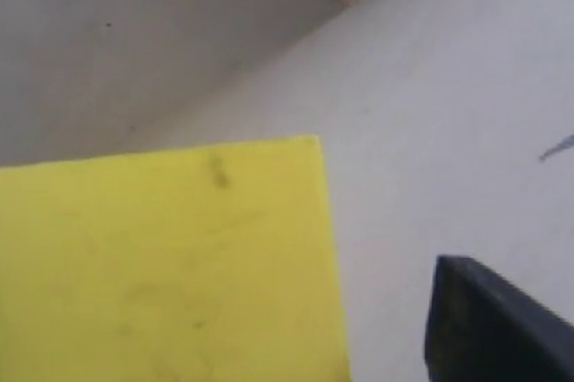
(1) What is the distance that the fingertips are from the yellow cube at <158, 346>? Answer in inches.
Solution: 0.5
